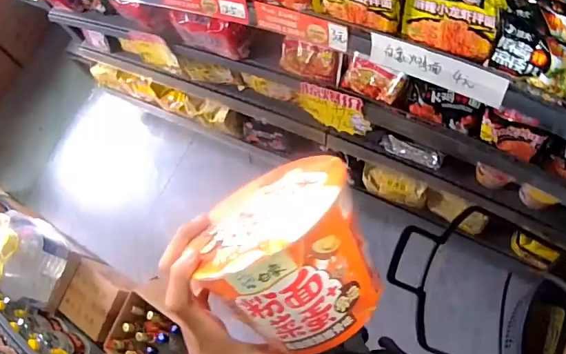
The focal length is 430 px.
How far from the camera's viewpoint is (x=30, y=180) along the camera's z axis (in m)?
2.12

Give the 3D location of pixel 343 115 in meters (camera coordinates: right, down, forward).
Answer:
(0.147, -0.148, 1.016)

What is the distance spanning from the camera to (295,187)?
31.7 centimetres

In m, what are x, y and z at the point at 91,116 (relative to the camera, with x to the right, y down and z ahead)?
(-1.015, -0.323, 2.070)

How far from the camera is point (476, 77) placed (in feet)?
2.12

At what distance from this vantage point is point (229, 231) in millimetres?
312

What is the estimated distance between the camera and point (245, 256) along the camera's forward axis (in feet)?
0.88

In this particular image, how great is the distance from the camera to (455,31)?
2.037ft

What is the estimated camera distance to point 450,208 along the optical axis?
1.21 metres

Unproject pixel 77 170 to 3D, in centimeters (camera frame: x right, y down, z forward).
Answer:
(-105.9, -3.8, 201.0)

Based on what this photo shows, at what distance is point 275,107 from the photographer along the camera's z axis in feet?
4.35

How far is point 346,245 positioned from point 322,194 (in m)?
0.04

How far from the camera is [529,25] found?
52.9 centimetres

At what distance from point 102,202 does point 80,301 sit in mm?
597
